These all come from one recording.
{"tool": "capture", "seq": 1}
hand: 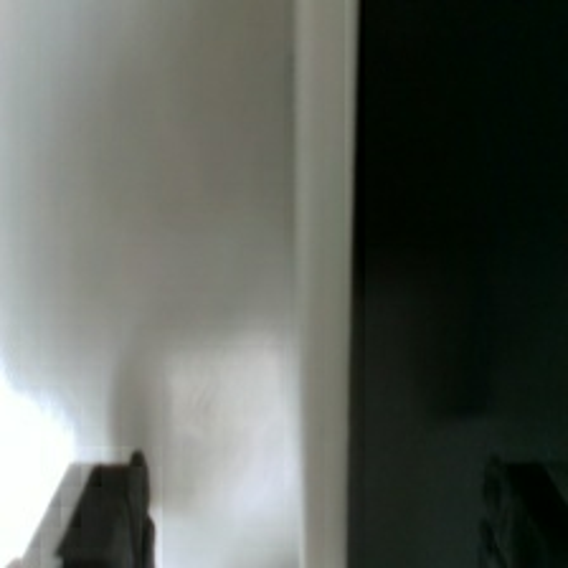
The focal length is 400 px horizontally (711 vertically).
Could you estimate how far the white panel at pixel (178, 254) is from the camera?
8.5 centimetres
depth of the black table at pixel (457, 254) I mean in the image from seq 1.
7.7 centimetres
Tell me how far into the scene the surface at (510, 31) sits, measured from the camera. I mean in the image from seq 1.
7.8 centimetres
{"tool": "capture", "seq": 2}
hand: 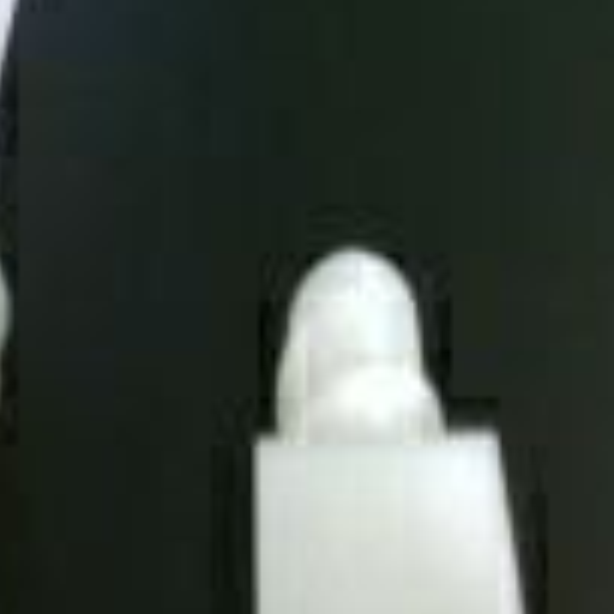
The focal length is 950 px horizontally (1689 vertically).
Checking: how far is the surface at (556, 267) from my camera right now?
17.9 centimetres
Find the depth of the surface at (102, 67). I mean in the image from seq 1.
7.7 centimetres
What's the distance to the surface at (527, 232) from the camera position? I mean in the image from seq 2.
18.2 centimetres
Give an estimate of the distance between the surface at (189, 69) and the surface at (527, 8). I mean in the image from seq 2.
7.3 centimetres
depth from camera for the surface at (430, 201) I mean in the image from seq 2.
18.5 centimetres
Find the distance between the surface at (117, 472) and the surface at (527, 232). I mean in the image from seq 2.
8.1 centimetres
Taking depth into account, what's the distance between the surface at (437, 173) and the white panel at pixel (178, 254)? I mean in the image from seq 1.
5.2 centimetres
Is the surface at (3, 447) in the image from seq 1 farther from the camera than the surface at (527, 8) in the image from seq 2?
no
